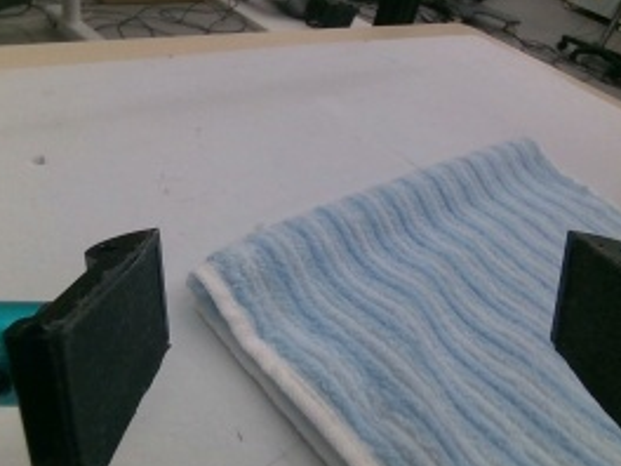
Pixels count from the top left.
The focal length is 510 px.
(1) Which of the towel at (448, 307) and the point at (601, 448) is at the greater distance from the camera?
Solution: The towel at (448, 307).
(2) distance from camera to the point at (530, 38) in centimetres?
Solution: Approximately 308.1 cm.
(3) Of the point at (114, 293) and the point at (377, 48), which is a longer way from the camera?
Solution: The point at (377, 48).
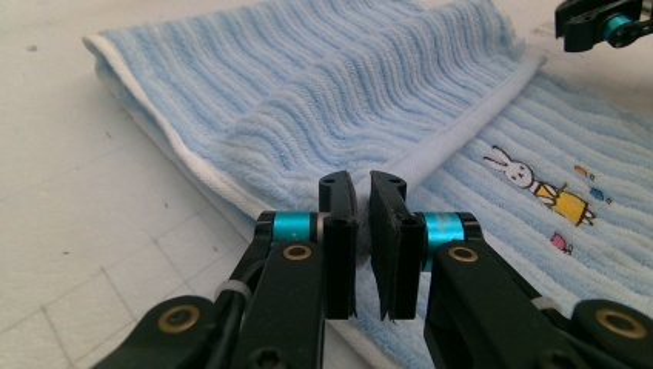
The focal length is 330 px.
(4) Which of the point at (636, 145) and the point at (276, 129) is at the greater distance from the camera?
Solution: The point at (636, 145).
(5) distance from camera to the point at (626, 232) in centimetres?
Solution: Approximately 16.3 cm.
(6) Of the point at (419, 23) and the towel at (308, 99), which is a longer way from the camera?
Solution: The point at (419, 23).
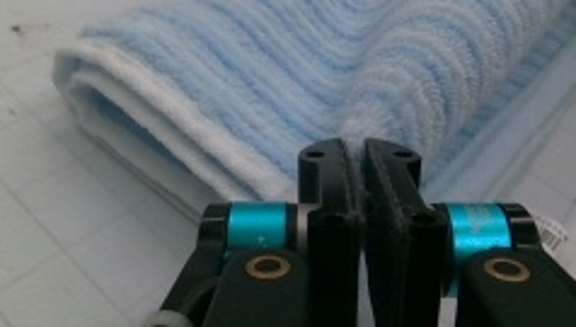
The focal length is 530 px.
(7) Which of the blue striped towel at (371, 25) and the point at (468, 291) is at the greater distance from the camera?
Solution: The blue striped towel at (371, 25).
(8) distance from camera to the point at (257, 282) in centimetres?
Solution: Approximately 6.7 cm.
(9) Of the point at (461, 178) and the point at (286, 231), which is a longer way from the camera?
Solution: The point at (461, 178).
